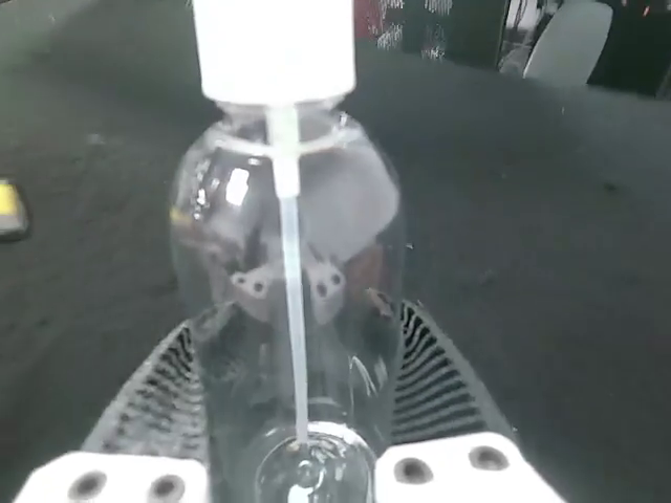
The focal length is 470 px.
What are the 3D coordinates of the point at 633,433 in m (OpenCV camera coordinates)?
(0.116, 0.071, 0.181)

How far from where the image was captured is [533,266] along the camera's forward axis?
23.8 cm

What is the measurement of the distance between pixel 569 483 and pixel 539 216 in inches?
5.49

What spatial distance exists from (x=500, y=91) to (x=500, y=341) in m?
0.21

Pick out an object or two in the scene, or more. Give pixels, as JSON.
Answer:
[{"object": "dip tube", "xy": [293, 314]}]

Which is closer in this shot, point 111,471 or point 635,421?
point 111,471

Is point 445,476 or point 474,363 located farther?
point 474,363

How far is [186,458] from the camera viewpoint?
0.11 m

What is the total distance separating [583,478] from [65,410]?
0.675ft

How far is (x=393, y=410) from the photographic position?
12.6 centimetres

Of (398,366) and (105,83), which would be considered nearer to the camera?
(398,366)

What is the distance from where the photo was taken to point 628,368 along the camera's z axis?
19.9 cm

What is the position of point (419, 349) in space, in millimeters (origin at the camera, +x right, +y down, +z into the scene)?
(26, 30, 138)

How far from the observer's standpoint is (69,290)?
24.5 centimetres

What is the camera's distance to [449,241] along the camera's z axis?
25.2cm

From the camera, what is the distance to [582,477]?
0.17 m

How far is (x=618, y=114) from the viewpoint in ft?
1.05

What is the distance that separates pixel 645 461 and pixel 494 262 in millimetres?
103
